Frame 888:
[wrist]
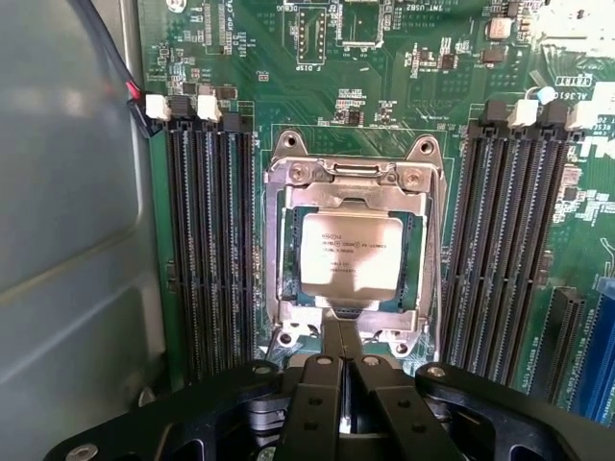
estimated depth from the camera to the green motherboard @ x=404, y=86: 0.149 meters
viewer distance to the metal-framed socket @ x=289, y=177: 0.158 meters
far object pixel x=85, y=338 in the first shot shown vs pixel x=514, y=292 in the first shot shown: Pixel x=514, y=292 in the first shot shown
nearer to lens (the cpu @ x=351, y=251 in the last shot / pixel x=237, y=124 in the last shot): Pixel x=237, y=124 in the last shot
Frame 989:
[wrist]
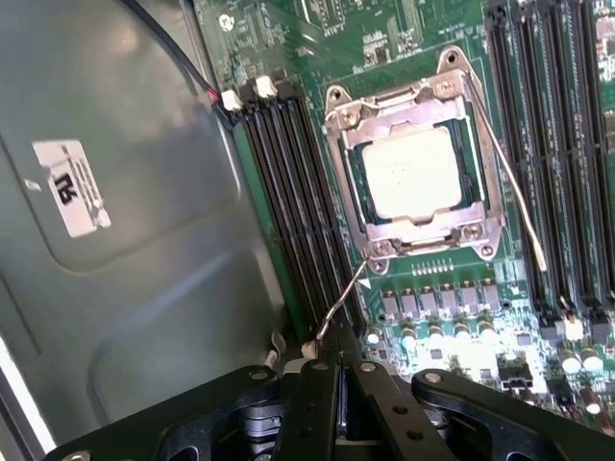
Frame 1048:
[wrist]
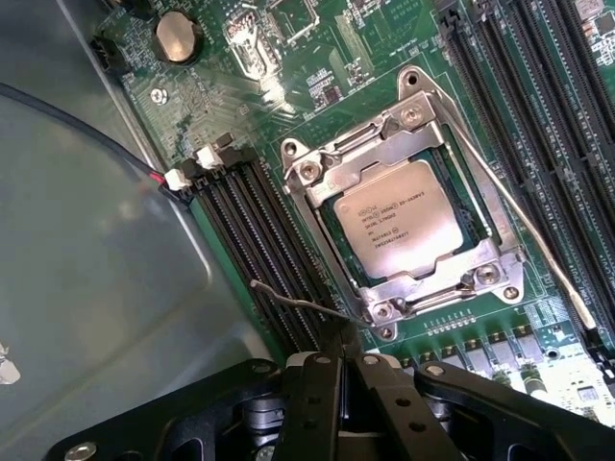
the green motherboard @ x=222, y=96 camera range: 0.170 meters
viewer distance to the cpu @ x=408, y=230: 0.153 meters
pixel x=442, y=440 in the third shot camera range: 0.072 meters
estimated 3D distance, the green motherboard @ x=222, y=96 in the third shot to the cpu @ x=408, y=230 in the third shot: 0.101 meters
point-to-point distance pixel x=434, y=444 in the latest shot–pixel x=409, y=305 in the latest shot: 0.096 meters
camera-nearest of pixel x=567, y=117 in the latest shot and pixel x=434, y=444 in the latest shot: Pixel x=434, y=444 in the latest shot
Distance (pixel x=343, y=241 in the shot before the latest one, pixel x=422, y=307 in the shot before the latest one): 0.058 meters
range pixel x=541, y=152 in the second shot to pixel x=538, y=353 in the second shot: 0.107 meters
